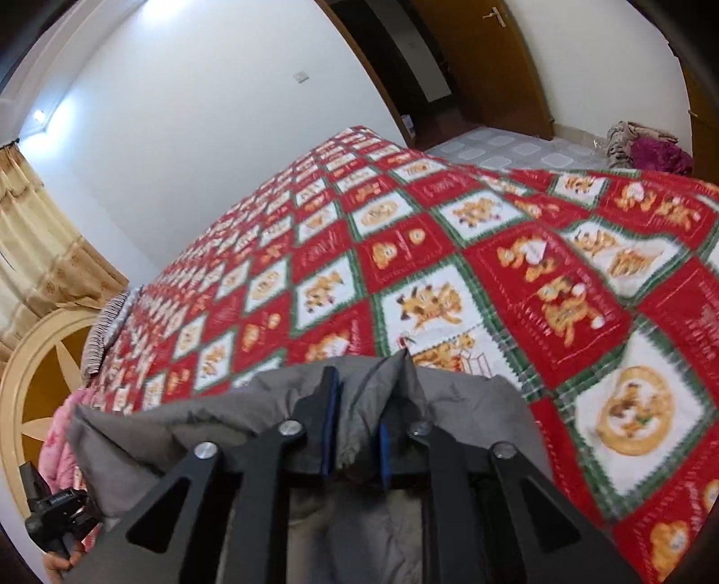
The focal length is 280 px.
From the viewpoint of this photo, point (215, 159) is 171.8 cm away.
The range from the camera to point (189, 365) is 36.5 cm.
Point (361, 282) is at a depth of 27.3 cm.
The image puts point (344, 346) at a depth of 23.3 cm.
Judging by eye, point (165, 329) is 56.4 cm from the camera.
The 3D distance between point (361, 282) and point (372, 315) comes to 4.8 cm.
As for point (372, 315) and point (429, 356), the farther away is point (372, 315).
